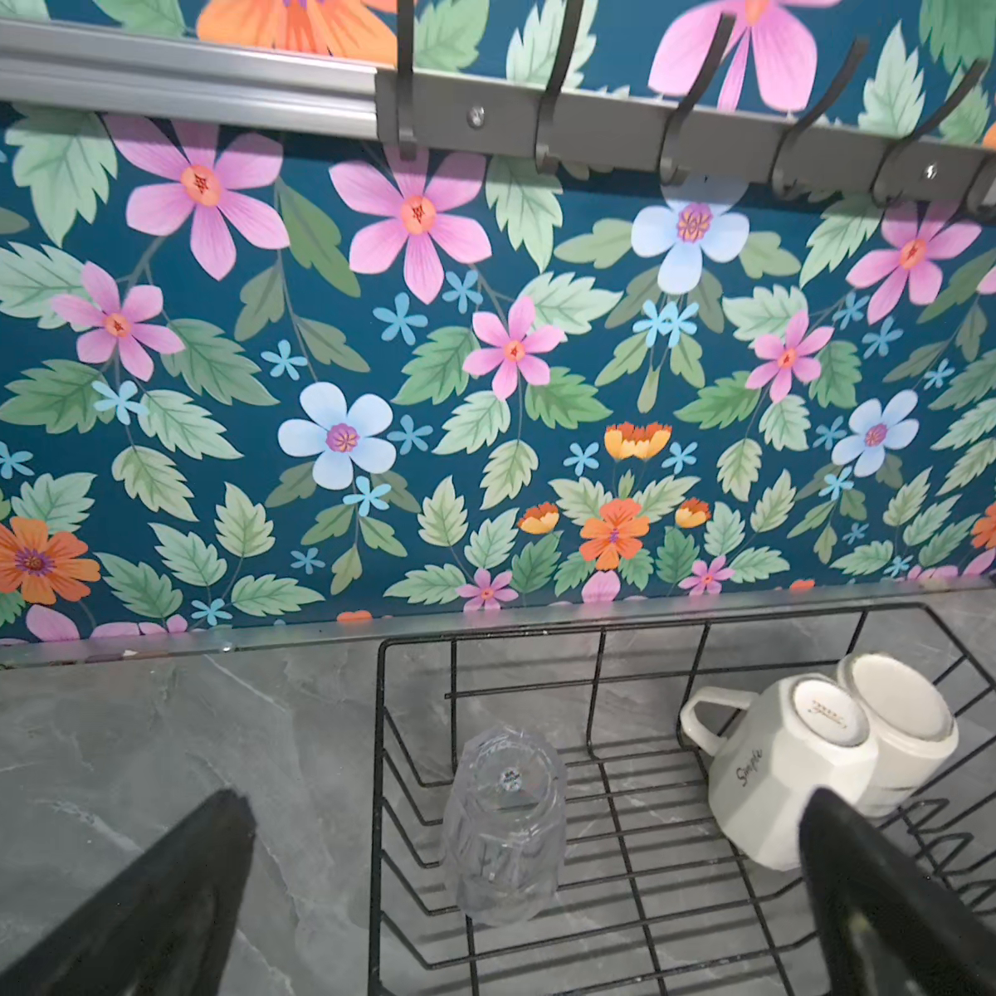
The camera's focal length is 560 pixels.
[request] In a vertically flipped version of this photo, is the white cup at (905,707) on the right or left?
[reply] right
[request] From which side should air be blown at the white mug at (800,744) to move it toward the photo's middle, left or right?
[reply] right
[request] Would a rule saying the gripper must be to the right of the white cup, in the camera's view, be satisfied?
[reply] no
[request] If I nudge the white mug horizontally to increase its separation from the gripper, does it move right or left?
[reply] right
